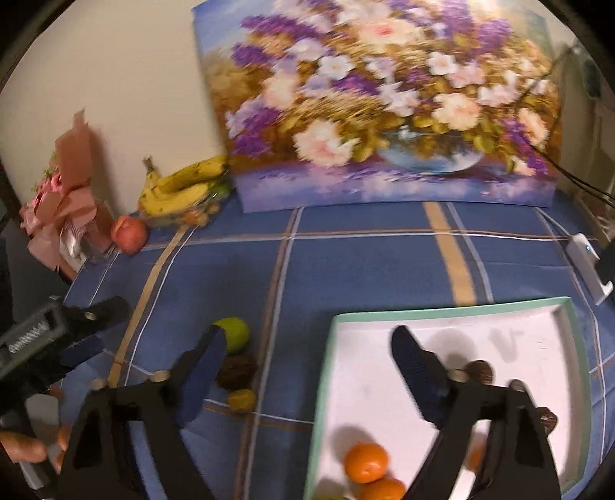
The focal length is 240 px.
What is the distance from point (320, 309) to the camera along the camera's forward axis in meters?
0.244

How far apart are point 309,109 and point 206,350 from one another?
30.8cm

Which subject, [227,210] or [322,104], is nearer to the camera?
[322,104]

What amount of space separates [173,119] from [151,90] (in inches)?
3.73

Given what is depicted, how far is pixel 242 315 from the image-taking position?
257 mm

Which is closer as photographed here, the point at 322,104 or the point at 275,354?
the point at 275,354

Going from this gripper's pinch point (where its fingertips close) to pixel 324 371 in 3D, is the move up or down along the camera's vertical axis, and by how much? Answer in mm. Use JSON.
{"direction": "down", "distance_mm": 50}

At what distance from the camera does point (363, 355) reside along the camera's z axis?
0.202 m

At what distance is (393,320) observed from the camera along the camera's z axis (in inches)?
7.92

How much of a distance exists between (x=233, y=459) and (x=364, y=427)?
124 mm

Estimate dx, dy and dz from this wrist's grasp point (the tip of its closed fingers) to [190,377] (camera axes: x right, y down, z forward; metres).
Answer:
(-0.042, 0.004, -0.060)

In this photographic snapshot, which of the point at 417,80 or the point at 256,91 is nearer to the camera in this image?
the point at 417,80

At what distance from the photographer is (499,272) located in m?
0.212

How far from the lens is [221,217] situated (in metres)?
0.400

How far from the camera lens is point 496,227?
0.846ft

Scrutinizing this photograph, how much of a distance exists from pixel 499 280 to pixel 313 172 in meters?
0.290

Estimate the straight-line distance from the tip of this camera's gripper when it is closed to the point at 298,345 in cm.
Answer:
10.4

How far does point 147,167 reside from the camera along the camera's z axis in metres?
0.378

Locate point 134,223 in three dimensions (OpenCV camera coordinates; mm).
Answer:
(-352, -83, 383)

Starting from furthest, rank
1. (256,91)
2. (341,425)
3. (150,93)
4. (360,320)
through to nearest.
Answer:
(150,93)
(256,91)
(360,320)
(341,425)

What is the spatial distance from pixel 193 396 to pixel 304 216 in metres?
0.306

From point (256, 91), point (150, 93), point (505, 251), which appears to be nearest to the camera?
point (505, 251)

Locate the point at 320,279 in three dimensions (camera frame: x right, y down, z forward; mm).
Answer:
(16, 17, 267)

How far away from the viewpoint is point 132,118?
0.334 metres

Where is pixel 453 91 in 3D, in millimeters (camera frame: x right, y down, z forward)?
(199, -233, 206)

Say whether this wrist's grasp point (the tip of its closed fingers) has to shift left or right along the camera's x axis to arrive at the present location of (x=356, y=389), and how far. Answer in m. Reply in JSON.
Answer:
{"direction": "right", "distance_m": 0.042}

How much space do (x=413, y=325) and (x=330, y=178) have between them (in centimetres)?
23.2
